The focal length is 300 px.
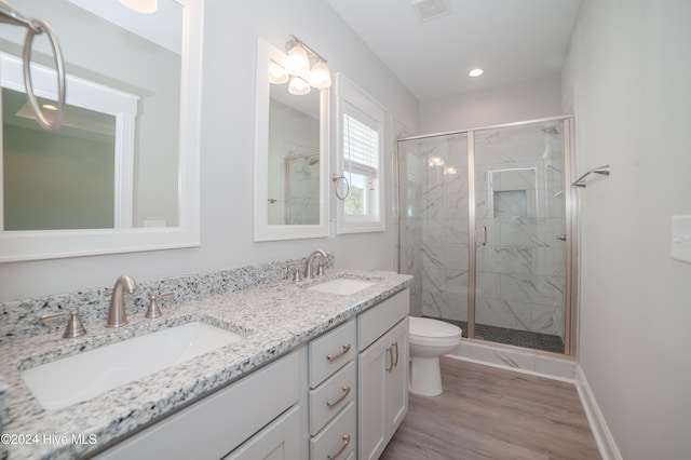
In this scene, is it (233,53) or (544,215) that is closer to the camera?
(233,53)

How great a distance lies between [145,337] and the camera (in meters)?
0.83

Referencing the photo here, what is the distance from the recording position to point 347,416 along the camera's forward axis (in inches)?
42.5

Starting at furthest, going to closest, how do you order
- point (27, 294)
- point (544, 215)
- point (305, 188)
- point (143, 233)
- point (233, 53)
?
point (544, 215), point (305, 188), point (233, 53), point (143, 233), point (27, 294)

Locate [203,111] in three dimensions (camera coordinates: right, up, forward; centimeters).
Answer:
(-55, 46, 116)

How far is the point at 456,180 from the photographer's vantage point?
305 cm

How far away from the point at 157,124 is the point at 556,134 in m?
2.87

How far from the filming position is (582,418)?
175 centimetres

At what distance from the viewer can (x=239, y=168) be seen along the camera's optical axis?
130 cm

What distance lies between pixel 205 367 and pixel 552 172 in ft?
9.74

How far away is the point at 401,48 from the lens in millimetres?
2424

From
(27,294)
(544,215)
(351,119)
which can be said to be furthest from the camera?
(544,215)

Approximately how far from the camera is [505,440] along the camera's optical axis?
1574mm

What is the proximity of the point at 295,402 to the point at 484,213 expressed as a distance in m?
2.59

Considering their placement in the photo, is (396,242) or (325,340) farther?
(396,242)

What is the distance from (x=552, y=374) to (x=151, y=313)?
8.66ft

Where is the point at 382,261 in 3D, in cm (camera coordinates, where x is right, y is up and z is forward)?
(32, -27, 258)

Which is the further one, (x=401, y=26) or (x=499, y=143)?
(x=499, y=143)

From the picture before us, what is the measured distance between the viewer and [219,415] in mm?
611

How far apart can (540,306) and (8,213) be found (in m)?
3.35

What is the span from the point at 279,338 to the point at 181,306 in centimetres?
48

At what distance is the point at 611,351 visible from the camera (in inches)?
57.2

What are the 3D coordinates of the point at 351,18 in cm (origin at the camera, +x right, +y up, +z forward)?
(4, 146, 207)
